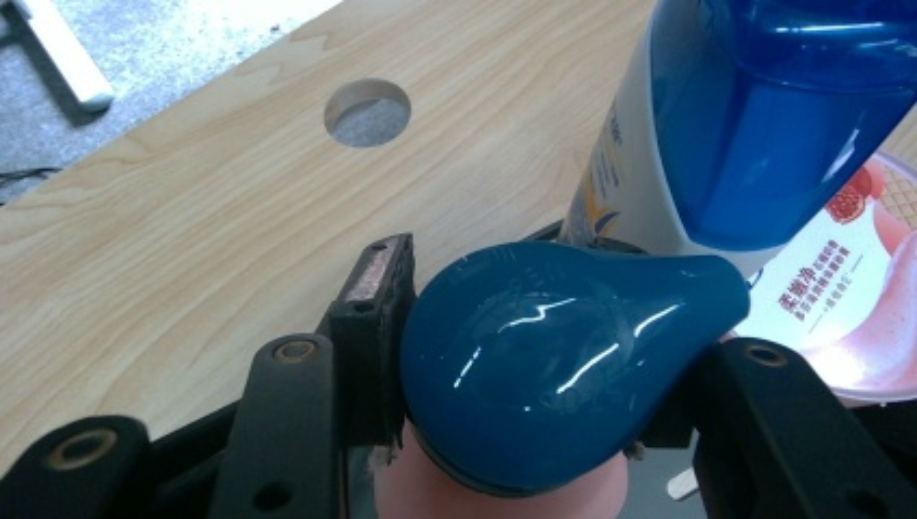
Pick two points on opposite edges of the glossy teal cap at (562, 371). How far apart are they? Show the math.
Actual size: about 4.5 cm
Edges: (403, 357), (674, 382)
Size in pixels = sqrt((674 - 403)^2 + (382 - 357)^2) = 272 px
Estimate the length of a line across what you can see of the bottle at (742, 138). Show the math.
Actual size: about 5.2 cm
Edges: (600, 138), (883, 138)
Size in pixels = 883 - 600 = 283 px
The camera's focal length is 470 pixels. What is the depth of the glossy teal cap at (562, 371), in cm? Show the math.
Depth = focal length * actual size / size in pixels = 470 * 4.5 / 272 = 7.8 cm
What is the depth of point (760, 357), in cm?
7.1
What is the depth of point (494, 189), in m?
0.25
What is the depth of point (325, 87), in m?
0.28
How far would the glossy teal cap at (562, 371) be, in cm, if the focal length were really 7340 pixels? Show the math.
Depth = focal length * actual size / size in pixels = 7340 * 4.5 / 272 = 121.4 cm
